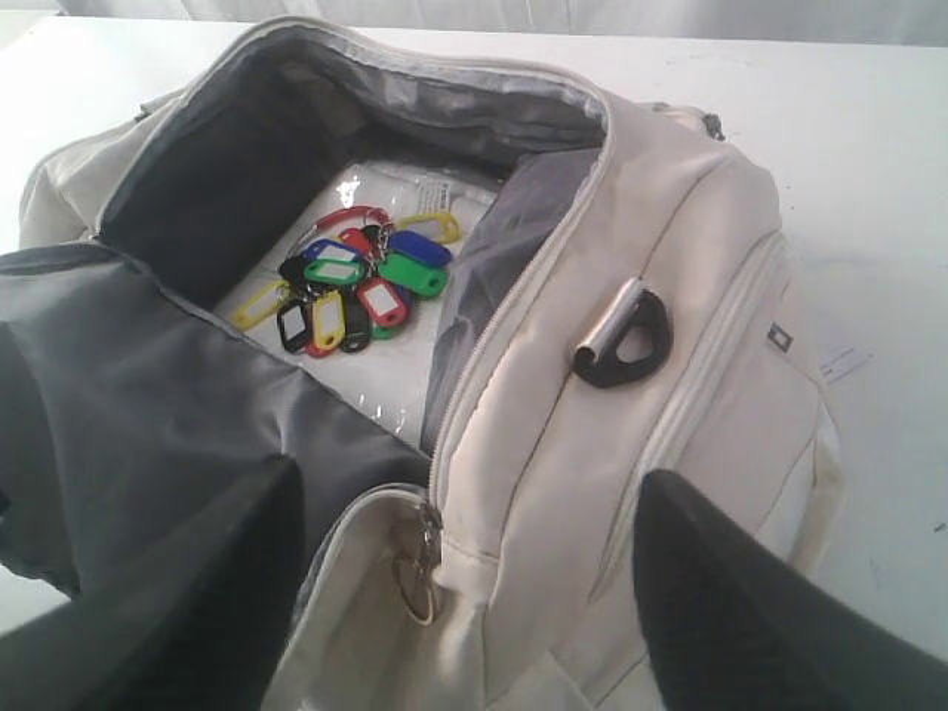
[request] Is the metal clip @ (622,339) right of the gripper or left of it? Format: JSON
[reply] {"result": "right"}
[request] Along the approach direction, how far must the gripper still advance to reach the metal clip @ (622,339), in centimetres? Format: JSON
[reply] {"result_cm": 17.0}
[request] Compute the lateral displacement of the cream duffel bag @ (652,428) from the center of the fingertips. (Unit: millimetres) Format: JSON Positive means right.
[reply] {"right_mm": 70}
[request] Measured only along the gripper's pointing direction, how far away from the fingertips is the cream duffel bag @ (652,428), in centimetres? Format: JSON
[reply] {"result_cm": 14.2}
